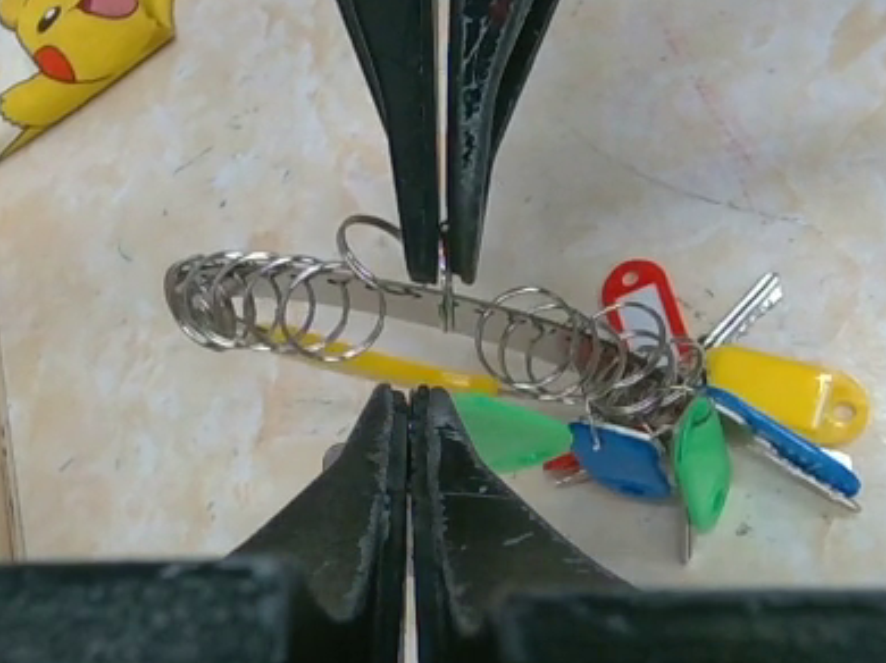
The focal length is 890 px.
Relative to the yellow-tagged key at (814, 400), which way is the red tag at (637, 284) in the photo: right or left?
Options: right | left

left

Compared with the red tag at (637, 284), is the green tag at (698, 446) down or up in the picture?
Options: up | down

down

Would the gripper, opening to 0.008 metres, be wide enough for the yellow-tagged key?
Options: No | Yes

No

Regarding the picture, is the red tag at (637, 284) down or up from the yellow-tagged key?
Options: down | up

up

